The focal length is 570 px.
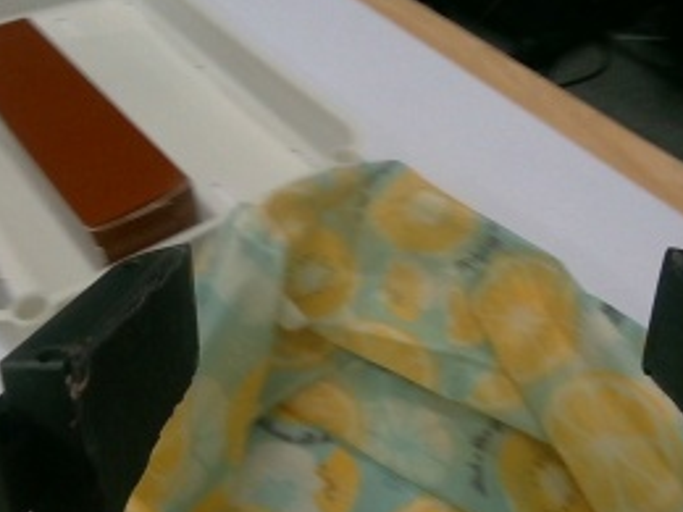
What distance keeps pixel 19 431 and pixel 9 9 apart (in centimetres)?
47.8

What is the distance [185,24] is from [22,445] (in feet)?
1.36

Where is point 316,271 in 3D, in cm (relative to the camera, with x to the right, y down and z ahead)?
(-1.1, 0.7, 25.7)

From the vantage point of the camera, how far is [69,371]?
6.2 cm

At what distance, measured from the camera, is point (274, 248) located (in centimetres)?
20.0

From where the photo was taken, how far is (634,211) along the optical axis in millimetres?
348

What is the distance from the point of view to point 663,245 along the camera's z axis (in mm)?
329

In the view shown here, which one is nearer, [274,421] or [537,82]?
[274,421]

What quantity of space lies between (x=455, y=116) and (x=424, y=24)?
0.550ft

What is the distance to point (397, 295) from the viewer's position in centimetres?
25.1

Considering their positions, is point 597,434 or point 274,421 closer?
point 597,434

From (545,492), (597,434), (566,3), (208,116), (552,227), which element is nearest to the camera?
(597,434)

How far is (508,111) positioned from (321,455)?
11.23 inches

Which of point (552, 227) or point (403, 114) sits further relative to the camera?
point (403, 114)

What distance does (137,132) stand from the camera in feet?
0.90

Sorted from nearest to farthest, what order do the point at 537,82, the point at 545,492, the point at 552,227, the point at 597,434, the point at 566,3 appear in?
the point at 597,434, the point at 545,492, the point at 552,227, the point at 537,82, the point at 566,3

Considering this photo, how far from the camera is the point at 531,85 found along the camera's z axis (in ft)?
1.54

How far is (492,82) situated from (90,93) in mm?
311

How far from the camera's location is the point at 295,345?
254 millimetres

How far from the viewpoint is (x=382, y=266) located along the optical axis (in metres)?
0.26

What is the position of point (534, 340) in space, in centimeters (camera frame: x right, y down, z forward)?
(7.4, 3.2, 21.6)

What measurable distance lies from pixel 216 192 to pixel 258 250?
14.6 centimetres

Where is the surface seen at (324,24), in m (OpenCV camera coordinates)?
(-0.014, -0.191, 0.470)
